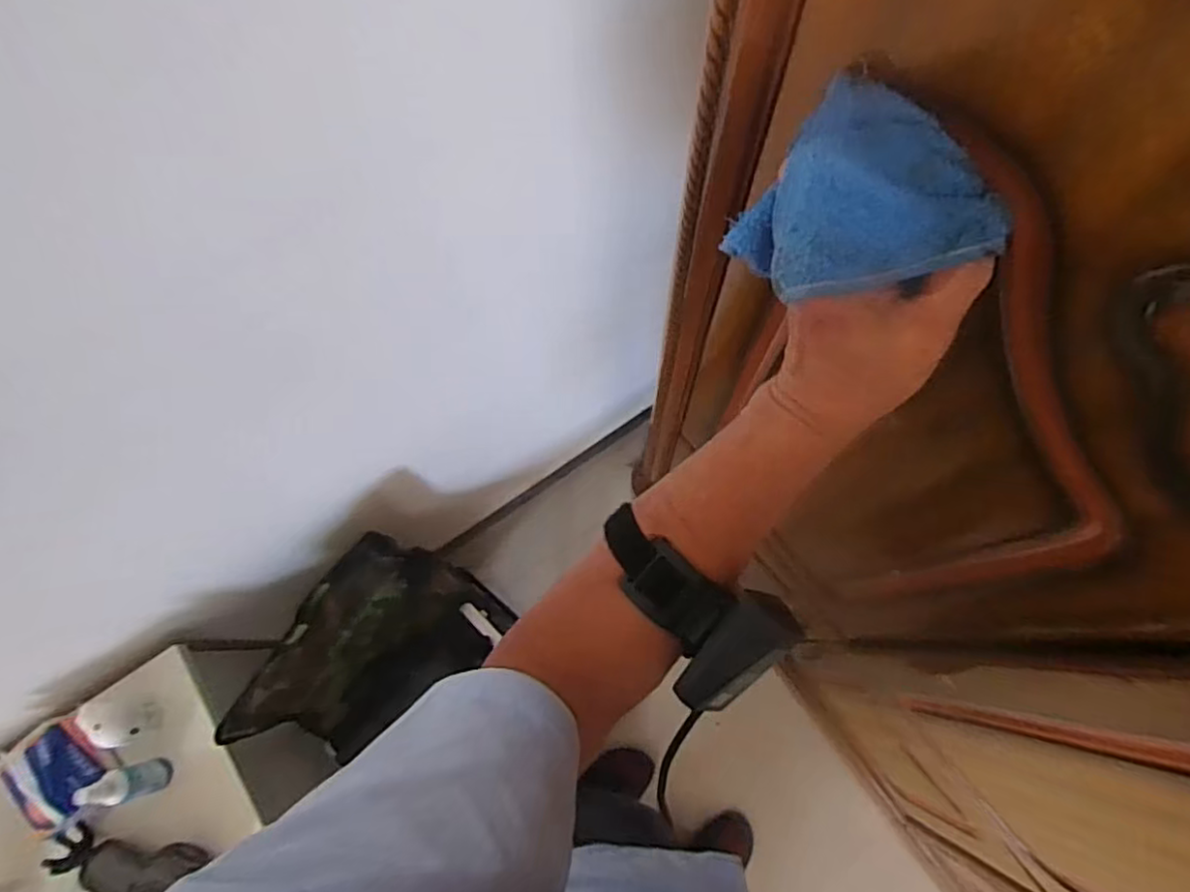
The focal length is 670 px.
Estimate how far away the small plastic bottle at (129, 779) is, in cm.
86.9
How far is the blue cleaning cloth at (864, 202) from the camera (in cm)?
29.0
